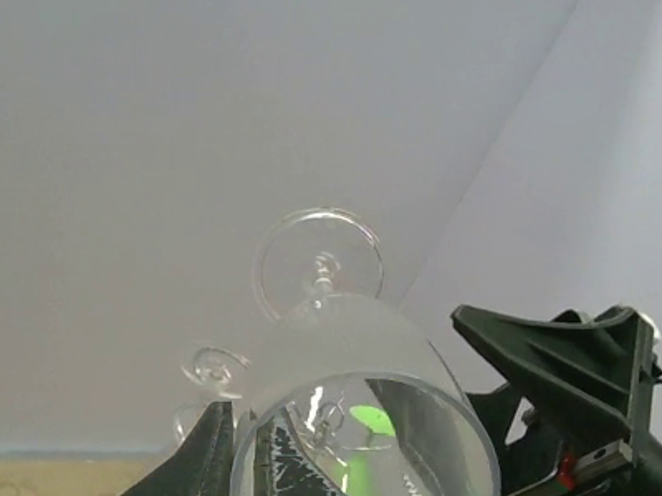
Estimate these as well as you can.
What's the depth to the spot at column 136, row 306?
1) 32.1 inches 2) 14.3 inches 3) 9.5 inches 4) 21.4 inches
1)
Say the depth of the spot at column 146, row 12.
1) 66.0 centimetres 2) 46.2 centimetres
1)
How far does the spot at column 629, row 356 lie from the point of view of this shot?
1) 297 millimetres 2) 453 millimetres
1)
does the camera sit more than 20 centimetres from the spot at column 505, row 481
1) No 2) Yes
2)
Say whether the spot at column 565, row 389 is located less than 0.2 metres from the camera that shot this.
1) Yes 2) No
2)
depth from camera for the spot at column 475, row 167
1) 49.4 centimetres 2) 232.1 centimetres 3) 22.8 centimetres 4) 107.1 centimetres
4)
